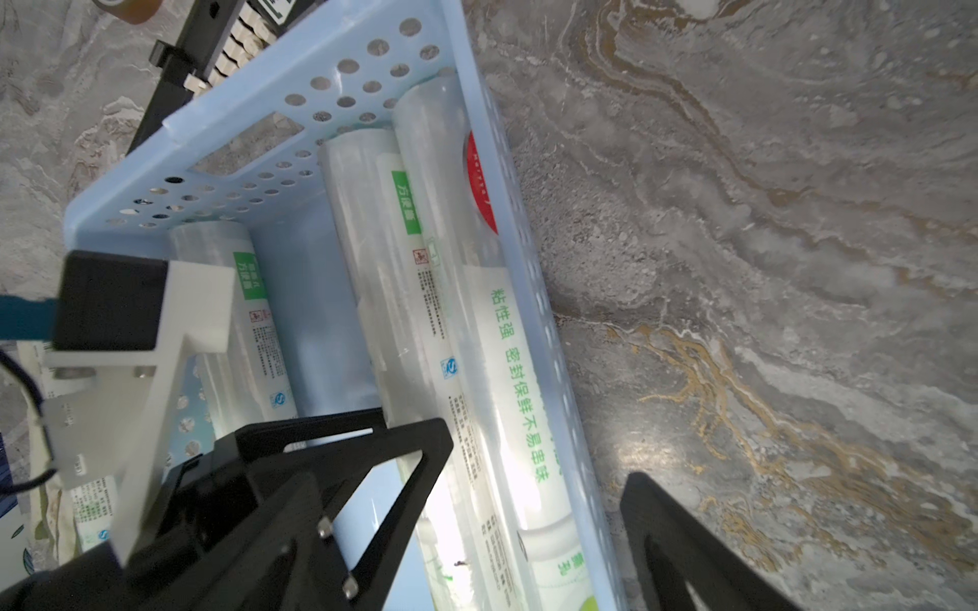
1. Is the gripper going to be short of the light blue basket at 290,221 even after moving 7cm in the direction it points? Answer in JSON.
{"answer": true}
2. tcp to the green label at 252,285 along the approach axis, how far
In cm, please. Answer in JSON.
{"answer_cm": 15.4}
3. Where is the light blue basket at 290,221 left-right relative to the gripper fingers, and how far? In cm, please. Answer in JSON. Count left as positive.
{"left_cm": 13.4}
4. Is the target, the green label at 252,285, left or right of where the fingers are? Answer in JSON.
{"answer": "left"}
